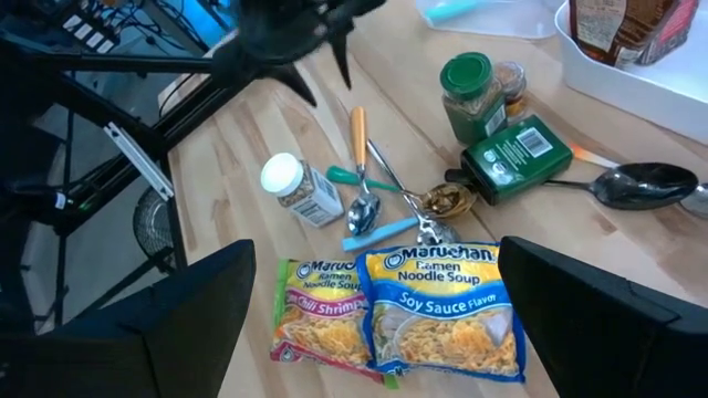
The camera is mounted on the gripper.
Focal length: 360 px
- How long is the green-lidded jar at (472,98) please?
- My estimate is 3.2 inches.
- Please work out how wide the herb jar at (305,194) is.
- It measures about 2.0 inches.
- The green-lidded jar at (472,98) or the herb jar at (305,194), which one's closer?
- The green-lidded jar sits closer.
